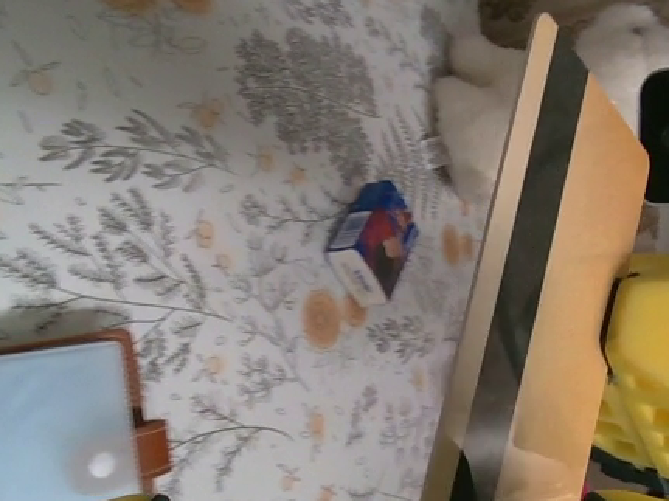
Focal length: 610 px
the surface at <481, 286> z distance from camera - 8.4 cm
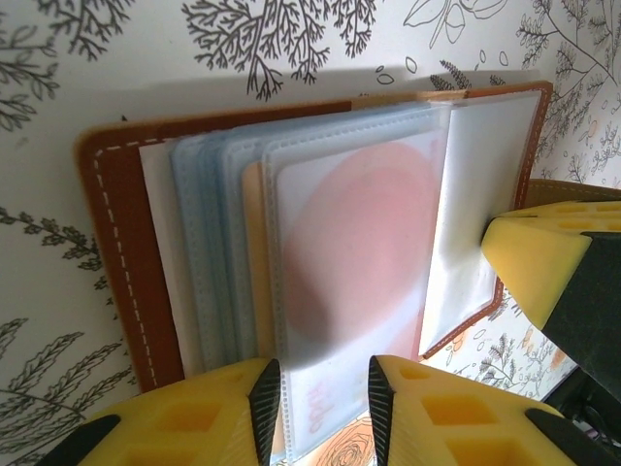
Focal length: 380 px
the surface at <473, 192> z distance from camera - 13.4 cm
